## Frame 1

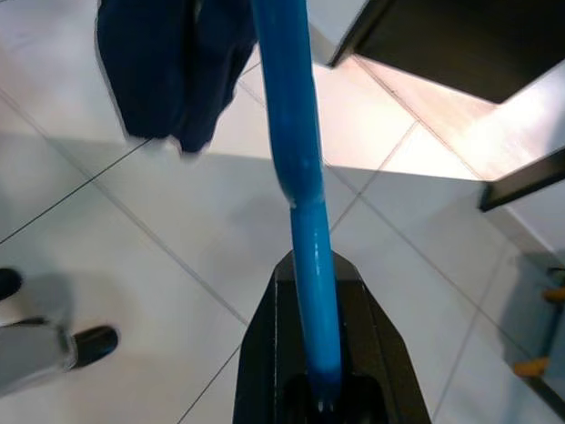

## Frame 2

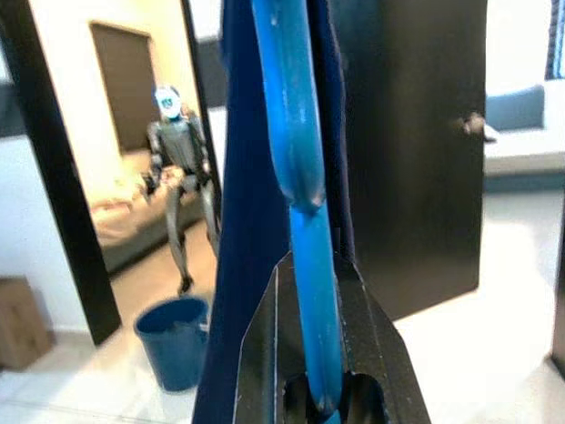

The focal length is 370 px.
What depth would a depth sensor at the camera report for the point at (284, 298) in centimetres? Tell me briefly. 7.8 centimetres or so.
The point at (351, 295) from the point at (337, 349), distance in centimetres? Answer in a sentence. That's roughly 1.7 centimetres.
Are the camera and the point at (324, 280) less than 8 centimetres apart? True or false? True.
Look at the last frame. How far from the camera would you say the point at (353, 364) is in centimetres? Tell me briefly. 6.5 centimetres or so.
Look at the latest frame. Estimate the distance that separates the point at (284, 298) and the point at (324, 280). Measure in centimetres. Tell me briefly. Roughly 1.8 centimetres.
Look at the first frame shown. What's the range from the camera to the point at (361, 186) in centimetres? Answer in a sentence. The camera is 113.2 centimetres from the point at (361, 186).
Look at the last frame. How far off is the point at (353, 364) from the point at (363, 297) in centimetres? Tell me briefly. Around 1.7 centimetres.
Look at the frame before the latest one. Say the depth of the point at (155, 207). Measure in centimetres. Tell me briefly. About 93.0 centimetres from the camera.
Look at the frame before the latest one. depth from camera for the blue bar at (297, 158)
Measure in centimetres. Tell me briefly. About 6.1 centimetres.
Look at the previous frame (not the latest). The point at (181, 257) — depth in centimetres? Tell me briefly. 90.6 centimetres, roughly.
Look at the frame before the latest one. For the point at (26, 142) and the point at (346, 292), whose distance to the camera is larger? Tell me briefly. The point at (26, 142).
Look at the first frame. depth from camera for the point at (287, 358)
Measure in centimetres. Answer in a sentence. That's 6.6 centimetres.
